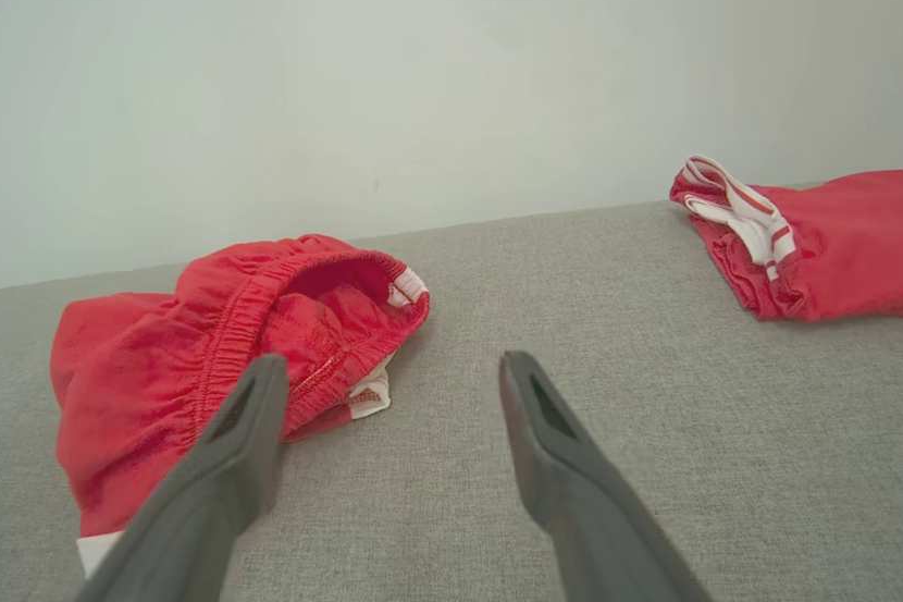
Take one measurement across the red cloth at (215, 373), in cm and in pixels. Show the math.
True size ≈ 18.8 cm
Edge pixels: (60, 429), (428, 298)
Apparent size = √((428 − 60)² + (429 − 298)²) = 391 px
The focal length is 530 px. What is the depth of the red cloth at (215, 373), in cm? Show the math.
Depth = focal length × true size ÷ apparent size = 530 × 18.8 ÷ 391 = 25.5 cm
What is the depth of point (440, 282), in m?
0.365
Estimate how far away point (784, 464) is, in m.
0.209
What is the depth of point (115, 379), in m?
0.210
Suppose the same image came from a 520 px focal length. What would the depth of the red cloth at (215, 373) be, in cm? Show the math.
Depth = focal length × true size ÷ apparent size = 520 × 18.8 ÷ 391 = 25.0 cm
